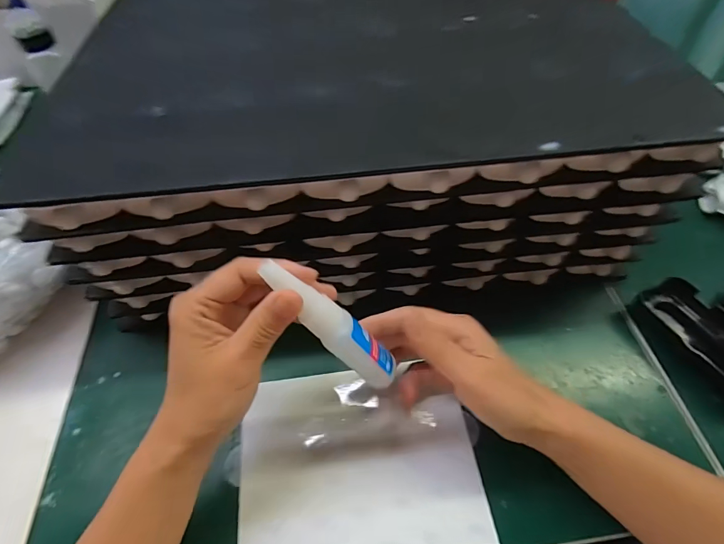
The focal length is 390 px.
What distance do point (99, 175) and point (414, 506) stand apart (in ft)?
0.981

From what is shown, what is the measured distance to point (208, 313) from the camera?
22.2 centimetres

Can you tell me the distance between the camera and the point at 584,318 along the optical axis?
0.365 metres

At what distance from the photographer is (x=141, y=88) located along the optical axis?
30.9cm

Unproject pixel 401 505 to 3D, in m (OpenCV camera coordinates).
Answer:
(0.027, 0.161, 0.272)

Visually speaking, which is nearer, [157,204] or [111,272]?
[157,204]

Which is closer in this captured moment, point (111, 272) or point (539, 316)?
point (111, 272)

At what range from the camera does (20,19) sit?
525mm

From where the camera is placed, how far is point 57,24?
1.820 feet

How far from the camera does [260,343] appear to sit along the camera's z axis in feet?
0.706

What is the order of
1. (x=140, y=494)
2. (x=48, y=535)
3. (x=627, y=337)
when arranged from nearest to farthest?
1. (x=140, y=494)
2. (x=48, y=535)
3. (x=627, y=337)

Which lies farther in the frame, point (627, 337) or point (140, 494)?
point (627, 337)

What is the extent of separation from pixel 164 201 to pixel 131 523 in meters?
0.187

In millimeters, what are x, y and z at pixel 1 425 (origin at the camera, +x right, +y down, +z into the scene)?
(-324, 138, 355)

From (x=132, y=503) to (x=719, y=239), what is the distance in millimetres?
587

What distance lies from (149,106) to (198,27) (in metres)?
0.133

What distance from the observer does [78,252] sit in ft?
0.907

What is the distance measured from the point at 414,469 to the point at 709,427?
22.9 cm

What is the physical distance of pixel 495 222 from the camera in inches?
11.91

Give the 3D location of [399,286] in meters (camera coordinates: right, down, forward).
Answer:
(0.035, 0.014, 0.371)

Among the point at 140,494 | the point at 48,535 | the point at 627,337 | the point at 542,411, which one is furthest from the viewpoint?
the point at 627,337

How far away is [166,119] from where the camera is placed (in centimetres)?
27.9

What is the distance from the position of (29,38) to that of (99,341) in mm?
464
